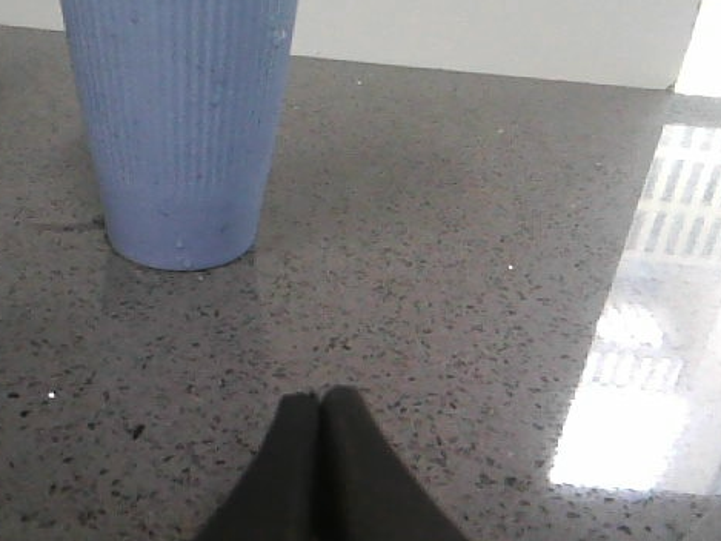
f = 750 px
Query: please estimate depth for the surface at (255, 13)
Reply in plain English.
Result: The range from the camera to the surface at (255, 13) is 223mm.
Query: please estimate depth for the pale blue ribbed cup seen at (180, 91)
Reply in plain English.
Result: The range from the camera to the pale blue ribbed cup seen at (180, 91) is 228mm.
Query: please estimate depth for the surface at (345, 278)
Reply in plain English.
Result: The range from the camera to the surface at (345, 278) is 281mm.
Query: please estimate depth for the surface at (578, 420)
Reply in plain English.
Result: The range from the camera to the surface at (578, 420) is 228mm.
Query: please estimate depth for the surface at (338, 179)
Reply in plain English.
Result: The range from the camera to the surface at (338, 179) is 361mm.
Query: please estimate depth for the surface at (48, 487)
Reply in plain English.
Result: The range from the camera to the surface at (48, 487) is 182mm.
